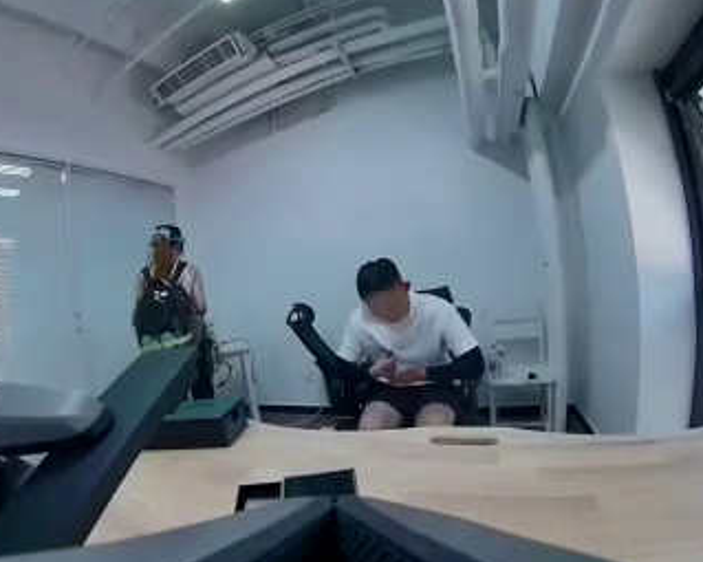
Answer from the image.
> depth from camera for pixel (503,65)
1.37 m
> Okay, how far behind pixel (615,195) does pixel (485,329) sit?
1.05 m
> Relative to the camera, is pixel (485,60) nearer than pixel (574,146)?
No
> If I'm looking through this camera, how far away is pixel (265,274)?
2.90 m
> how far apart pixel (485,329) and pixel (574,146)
1.27 m
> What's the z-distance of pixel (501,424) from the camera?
1.98 m
